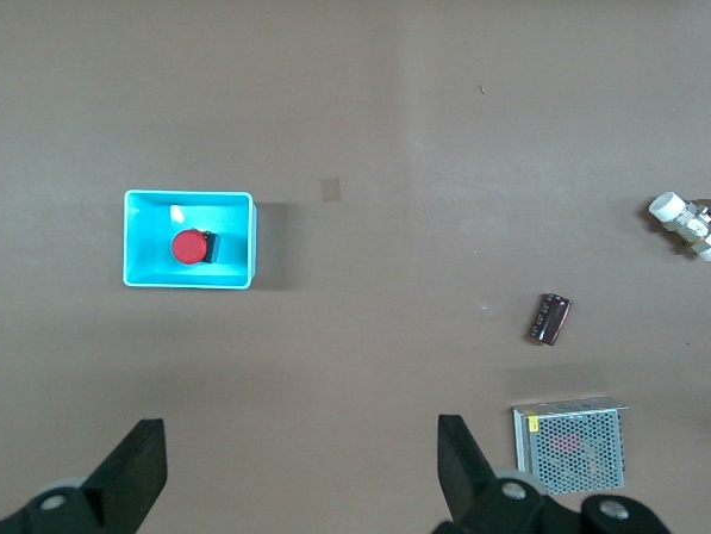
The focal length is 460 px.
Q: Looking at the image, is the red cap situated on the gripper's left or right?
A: Left
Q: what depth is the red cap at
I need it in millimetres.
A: About 509 millimetres
